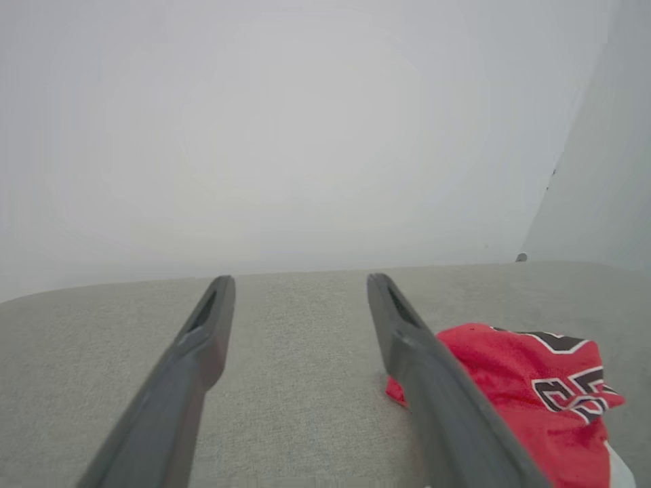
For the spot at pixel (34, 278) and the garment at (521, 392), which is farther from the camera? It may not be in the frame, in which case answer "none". spot at pixel (34, 278)
